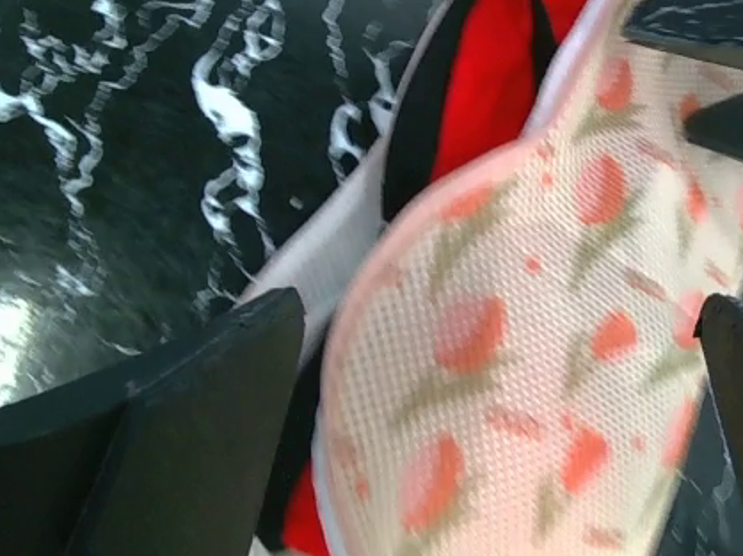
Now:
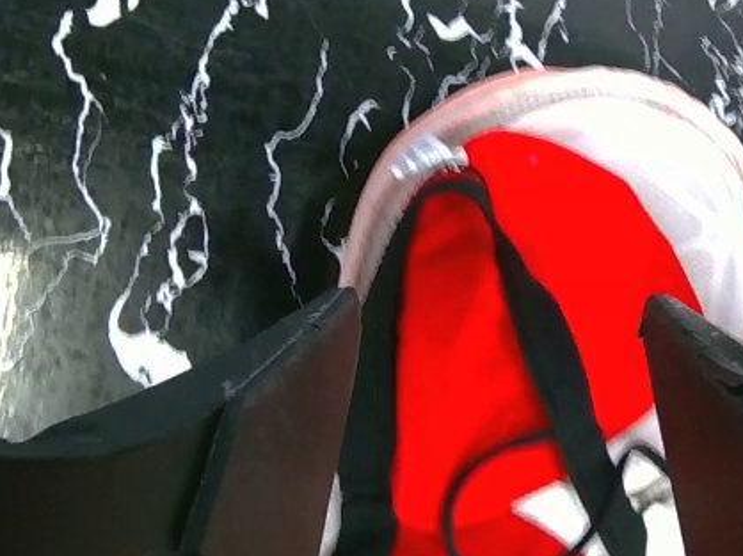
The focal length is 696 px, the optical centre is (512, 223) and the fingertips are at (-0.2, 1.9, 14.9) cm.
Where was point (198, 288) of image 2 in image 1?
[265, 63]
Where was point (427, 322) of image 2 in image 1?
[475, 70]
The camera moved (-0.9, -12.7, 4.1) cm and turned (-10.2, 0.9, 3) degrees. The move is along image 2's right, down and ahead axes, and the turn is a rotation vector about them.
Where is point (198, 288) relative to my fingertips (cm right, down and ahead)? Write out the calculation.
Same point in image 1: (265, 63)
Lens distortion: small
Without the rotation = (265, 63) rotated by (10.2, -0.9, -3) degrees = (226, -61)
Parallax in y = -61 − 288 = -349 px
Pixels from centre = -61 − 223 = -284 px
Depth = (focal length × move down − pixels from centre × move ahead) / parallax = (696 × (-12.7) − (-284) × 4.1) / (-349) = (-8839.2 − (-1164.4)) / (-349) = -7674.8 / (-349) = 22.0 cm
Right of the camera = (x − centre x) × depth / focal length = (198 − 512) × 22.0 / 696 = -9.9 cm
Down from the camera = (y − centre y) × depth / focal length = (288 − 223) × 22.0 / 696 = 2.1 cm
Offset = (right, down, depth) − fingertips = (-9.9, 2.1, 22.0) − (-0.2, 1.9, 14.9) = (-9.7, 0.2, 7.1) cm
Between the fingers? no
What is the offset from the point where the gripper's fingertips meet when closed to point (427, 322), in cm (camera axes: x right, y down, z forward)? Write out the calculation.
Same point in image 1: (475, 70)
Lens distortion: small
Without the rotation = (475, 70) rotated by (10.2, -0.9, -3) degrees = (450, -64)
Parallax in y = -64 − 322 = -386 px
Pixels from centre = -64 − 223 = -287 px
Depth = (focal length × move down − pixels from centre × move ahead) / parallax = (696 × (-12.7) − (-287) × 4.1) / (-386) = (-8839.2 − (-1176.7)) / (-386) = -7662.5 / (-386) = 19.9 cm
Right of the camera = (x − centre x) × depth / focal length = (427 − 512) × 19.9 / 696 = -2.4 cm
Down from the camera = (y − centre y) × depth / focal length = (322 − 223) × 19.9 / 696 = 2.8 cm
Offset = (right, down, depth) − fingertips = (-2.4, 2.8, 19.9) − (-0.2, 1.9, 14.9) = (-2.2, 0.9, 5.0) cm
Between the fingers? no
